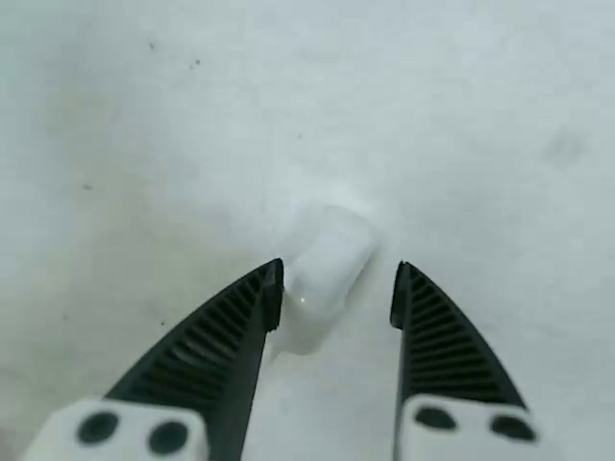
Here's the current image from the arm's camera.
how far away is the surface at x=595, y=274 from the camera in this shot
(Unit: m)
~0.151 m
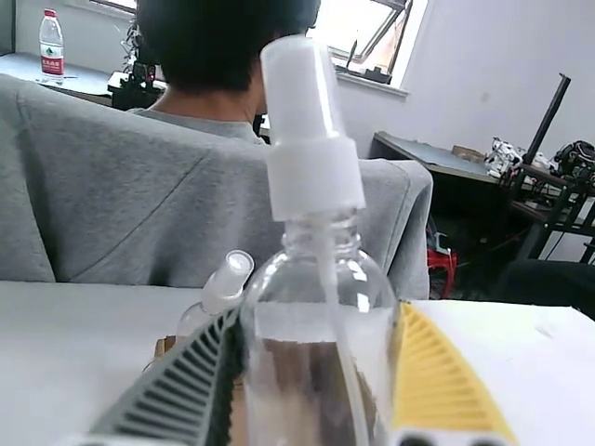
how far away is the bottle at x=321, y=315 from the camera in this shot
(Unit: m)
~0.095 m
